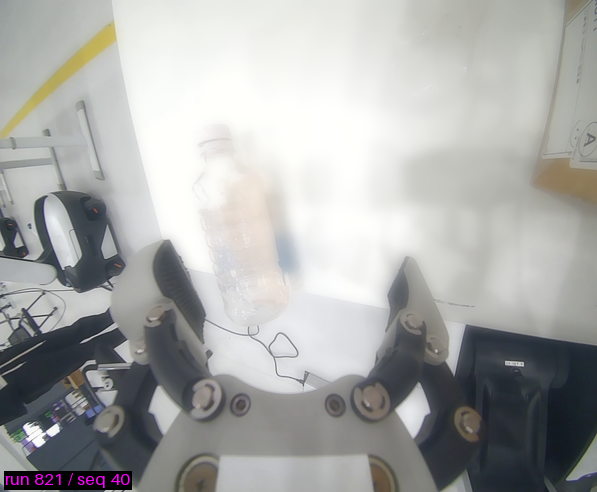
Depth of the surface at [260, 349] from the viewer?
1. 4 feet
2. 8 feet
1. 4 feet

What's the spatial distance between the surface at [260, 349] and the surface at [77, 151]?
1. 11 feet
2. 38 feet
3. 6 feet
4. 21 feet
3. 6 feet

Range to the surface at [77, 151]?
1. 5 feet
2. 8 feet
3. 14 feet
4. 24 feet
1. 5 feet

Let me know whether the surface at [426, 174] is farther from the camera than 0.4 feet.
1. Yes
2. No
1. Yes

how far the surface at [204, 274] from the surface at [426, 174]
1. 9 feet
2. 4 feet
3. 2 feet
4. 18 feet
2. 4 feet

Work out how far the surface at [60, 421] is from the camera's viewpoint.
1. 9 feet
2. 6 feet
1. 9 feet

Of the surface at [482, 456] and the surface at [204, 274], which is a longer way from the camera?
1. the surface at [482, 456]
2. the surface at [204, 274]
2. the surface at [204, 274]

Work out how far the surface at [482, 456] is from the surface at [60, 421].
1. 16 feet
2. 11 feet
1. 16 feet

